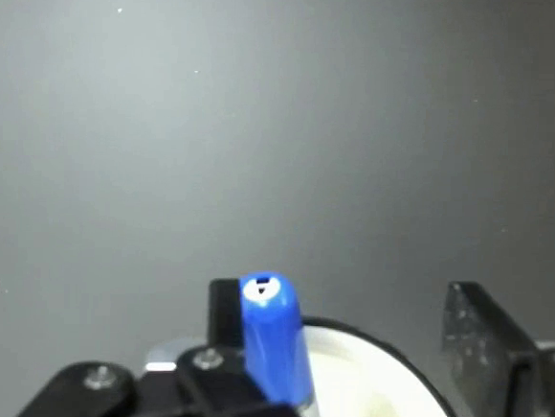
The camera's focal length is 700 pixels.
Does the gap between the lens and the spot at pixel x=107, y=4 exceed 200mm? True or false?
true
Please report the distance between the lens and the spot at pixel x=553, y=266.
297mm
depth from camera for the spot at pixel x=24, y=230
295mm
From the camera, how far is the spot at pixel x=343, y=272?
294mm
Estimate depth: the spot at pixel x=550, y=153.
310mm
